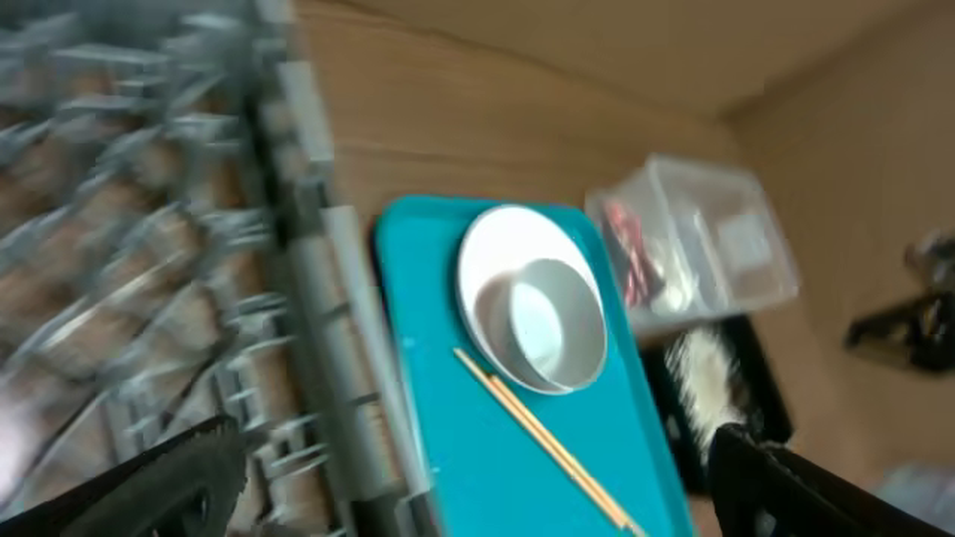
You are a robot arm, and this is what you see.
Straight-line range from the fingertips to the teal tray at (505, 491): 0.333 m.
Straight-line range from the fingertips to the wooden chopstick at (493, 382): 0.331 m.
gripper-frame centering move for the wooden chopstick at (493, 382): Right: 0.012 m, down: 0.200 m.
